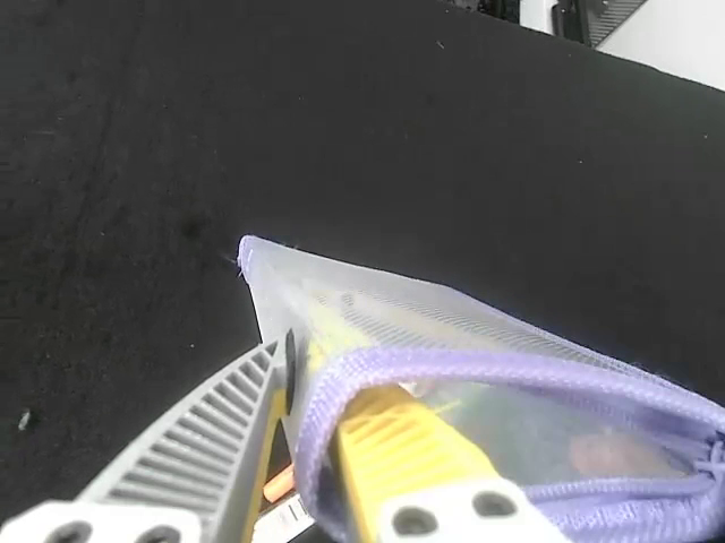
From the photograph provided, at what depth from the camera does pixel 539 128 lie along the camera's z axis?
1.247ft

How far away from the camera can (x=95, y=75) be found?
311 millimetres

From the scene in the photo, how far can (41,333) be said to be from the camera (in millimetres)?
264

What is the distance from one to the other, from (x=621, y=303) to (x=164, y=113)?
32.3 cm

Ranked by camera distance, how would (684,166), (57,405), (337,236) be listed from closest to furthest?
(57,405)
(337,236)
(684,166)

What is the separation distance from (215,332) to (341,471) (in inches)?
7.96

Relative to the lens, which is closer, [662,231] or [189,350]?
[189,350]

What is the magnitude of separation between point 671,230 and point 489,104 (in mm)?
163

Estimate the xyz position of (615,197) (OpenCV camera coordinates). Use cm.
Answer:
(19.5, -4.9, 37.8)

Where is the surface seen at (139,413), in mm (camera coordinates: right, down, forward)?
(-107, 76, 264)

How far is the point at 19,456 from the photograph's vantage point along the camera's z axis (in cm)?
24.6

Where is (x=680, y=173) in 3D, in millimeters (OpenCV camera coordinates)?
(256, -70, 398)

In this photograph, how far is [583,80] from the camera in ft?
1.32

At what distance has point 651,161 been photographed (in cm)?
39.5

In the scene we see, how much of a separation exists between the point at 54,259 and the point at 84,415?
0.08m

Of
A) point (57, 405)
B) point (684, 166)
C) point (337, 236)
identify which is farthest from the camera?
point (684, 166)

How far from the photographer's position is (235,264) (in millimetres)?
298

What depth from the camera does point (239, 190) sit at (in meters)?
0.31

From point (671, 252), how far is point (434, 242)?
0.18 meters

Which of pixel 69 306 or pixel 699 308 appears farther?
pixel 699 308

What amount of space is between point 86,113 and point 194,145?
0.206 ft

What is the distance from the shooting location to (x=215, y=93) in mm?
327
